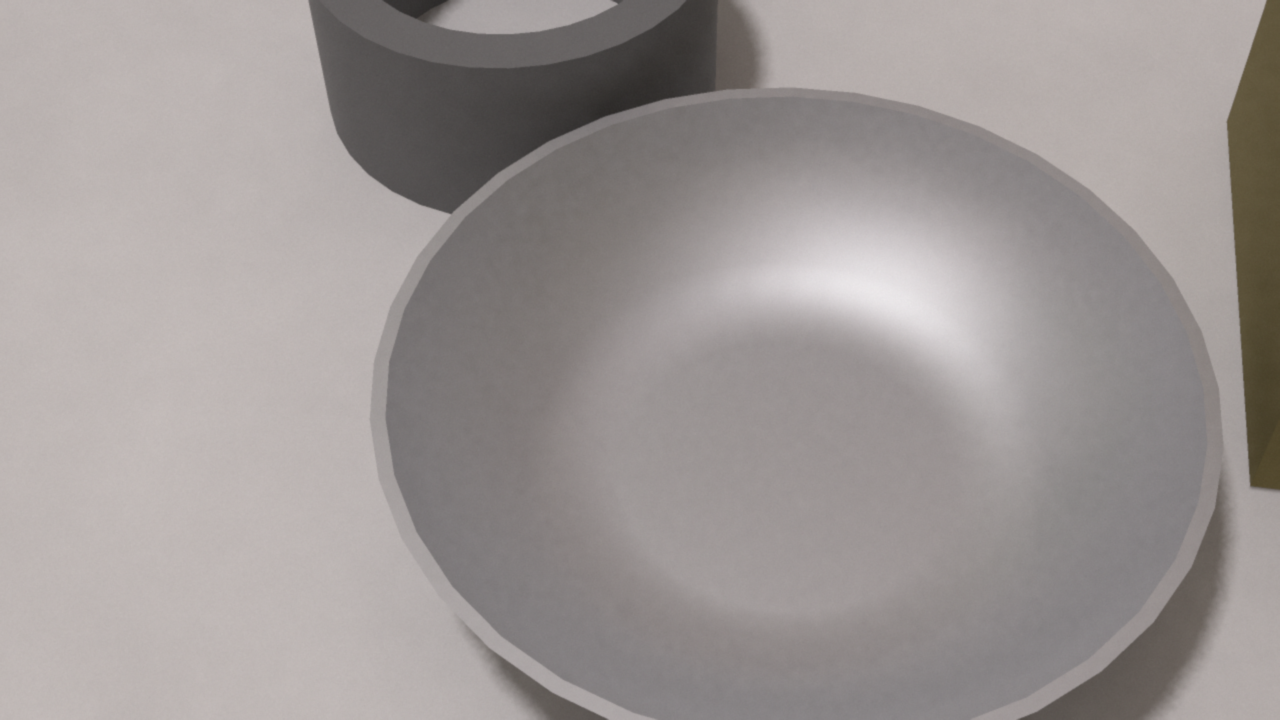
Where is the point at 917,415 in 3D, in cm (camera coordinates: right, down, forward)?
(5.9, 1.2, 38.3)

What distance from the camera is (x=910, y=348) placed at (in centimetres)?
39.5

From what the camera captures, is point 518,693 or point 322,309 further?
point 322,309

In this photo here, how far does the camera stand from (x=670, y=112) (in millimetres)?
398

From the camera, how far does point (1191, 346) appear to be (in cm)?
35.3

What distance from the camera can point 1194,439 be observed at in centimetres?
34.3

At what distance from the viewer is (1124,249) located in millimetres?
372

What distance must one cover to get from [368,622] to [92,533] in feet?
0.207

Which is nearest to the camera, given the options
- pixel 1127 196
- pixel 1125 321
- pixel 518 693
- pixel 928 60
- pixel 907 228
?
pixel 518 693

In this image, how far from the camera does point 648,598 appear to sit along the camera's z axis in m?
0.356

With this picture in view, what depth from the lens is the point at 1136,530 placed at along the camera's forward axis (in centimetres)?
34.2

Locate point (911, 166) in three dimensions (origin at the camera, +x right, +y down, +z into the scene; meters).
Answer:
(0.060, -0.043, 0.399)

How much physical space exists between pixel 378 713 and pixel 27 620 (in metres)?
0.075

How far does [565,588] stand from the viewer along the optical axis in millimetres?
351

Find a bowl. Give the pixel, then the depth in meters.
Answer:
[796,416], 0.383 meters

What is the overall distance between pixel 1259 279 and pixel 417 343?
7.12 inches

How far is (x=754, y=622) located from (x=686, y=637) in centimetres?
1.4

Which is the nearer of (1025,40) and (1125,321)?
(1125,321)
